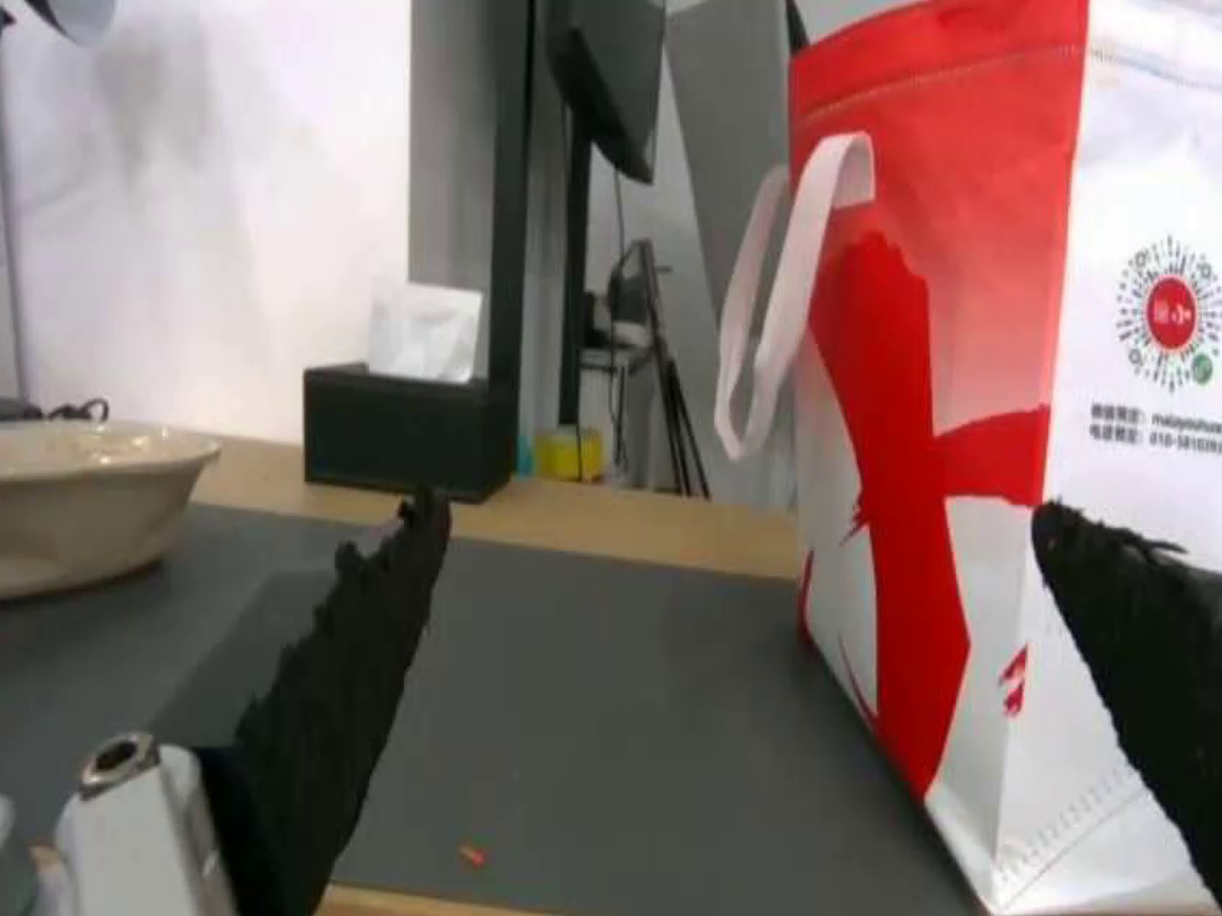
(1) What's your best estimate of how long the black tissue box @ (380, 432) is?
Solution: 0.230 m end to end.
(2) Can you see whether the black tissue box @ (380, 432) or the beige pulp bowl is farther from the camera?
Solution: the black tissue box
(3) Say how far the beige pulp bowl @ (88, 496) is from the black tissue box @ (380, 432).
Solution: About 0.332 m, straight-line.
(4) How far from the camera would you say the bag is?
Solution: I'd say 0.264 m.
